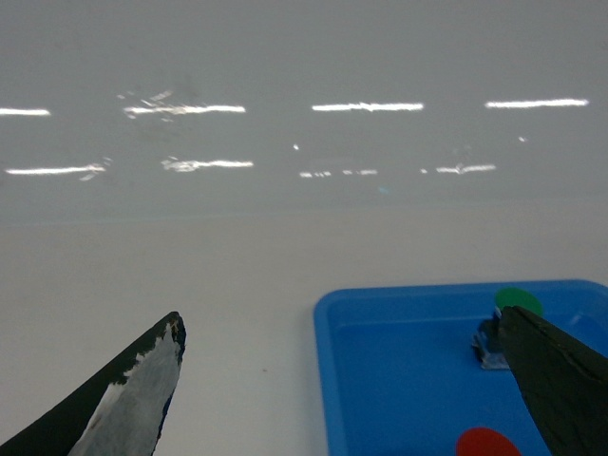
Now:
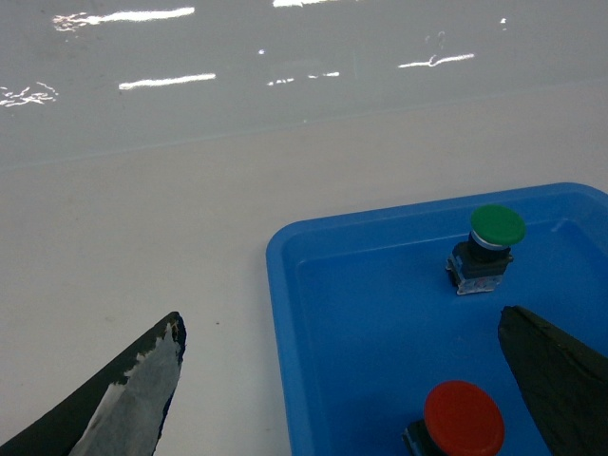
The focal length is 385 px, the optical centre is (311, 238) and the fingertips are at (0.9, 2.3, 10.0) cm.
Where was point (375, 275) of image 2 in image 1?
[407, 344]
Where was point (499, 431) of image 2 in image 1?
out of view
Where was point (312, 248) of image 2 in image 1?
[352, 314]
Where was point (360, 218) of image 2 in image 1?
[396, 292]
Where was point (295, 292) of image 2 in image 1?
[336, 351]
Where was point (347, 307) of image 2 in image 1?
[382, 369]
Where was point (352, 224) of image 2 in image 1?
[389, 297]
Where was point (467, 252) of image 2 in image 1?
[492, 328]
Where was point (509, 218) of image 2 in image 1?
[529, 300]
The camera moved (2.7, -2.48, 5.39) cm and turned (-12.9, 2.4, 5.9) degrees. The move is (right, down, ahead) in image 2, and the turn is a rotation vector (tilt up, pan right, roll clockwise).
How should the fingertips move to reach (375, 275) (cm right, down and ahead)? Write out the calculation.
Same point in image 1: (407, 344)
Lens distortion: small
With the camera's turn undone = (407, 344) rotated by (12.9, -2.4, -5.9) degrees = (393, 245)
Parallax in y = 245 - 275 = -30 px
Pixels from centre = 245 - 238 = 7 px
Depth = (focal length × move down - pixels from centre × move ahead) / parallax = (385 × (-2.48) - 7 × 5.39) / (-30) = (-954.8 - 37.73) / (-30) = -992.53 / (-30) = 33.1 cm
Right of the camera = (x - centre x) × depth / focal length = (375 - 311) × 33.1 / 385 = 5.5 cm
Down from the camera = (y - centre y) × depth / focal length = (275 - 238) × 33.1 / 385 = 3.2 cm
From the fingertips = (right, down, depth) - fingertips = (5.5, 3.2, 33.1) - (0.9, 2.3, 10.0) = (4.6, 0.9, 23.1) cm
Between the fingers? no
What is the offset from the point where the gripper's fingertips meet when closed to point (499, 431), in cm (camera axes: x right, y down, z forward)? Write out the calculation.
Same point in image 1: out of view, so can't triangulate
Depth by eye ≈ 18.4 cm
Right of the camera = (x - centre x) × depth / focal length = (499 - 311) × 18.4 / 385 = 9.0 cm
Down from the camera = (y - centre y) × depth / focal length = (431 - 238) × 18.4 / 385 = 9.2 cm
From the fingertips = (right, down, depth) - fingertips = (9.0, 9.2, 18.4) - (0.9, 2.3, 10.0) = (8.1, 6.9, 8.4) cm
Between the fingers? no
